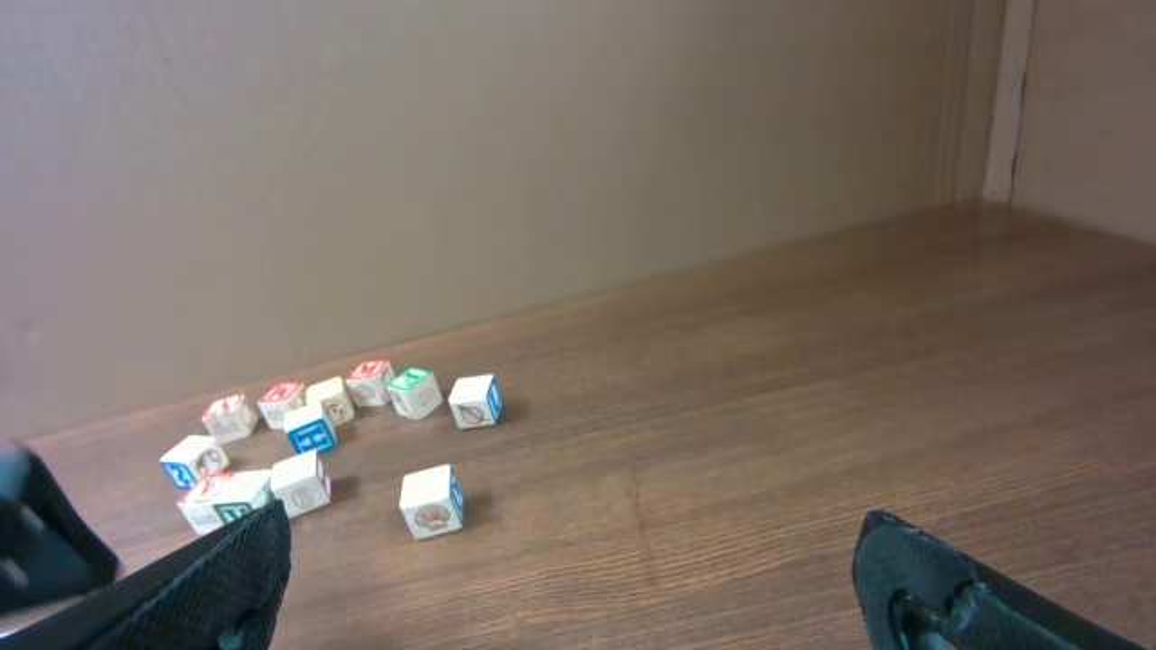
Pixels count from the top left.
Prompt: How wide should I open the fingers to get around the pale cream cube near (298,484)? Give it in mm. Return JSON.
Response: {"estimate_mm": 34}

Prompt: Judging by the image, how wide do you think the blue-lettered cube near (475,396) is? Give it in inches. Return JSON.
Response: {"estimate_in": 1.6}

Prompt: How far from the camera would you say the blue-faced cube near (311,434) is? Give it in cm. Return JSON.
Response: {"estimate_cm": 46.3}

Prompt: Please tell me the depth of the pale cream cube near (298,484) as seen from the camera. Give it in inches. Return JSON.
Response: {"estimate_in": 15.5}

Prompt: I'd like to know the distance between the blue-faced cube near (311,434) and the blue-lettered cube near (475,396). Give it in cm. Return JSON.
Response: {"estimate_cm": 13.9}

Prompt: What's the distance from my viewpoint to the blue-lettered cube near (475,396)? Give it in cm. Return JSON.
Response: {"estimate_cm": 44.4}

